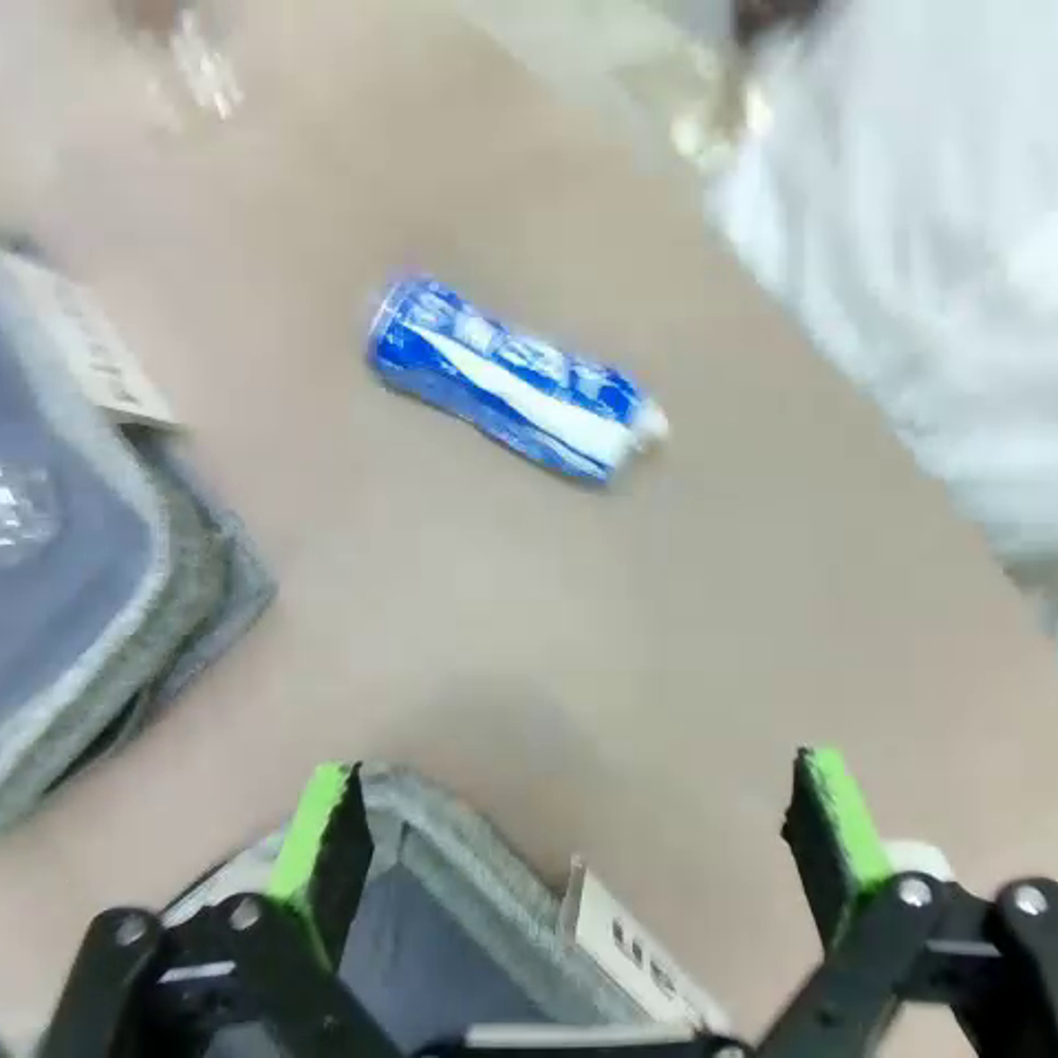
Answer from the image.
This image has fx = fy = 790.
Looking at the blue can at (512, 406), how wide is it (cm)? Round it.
roughly 5 cm
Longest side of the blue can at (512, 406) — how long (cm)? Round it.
roughly 14 cm
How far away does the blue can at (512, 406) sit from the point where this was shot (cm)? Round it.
roughly 35 cm
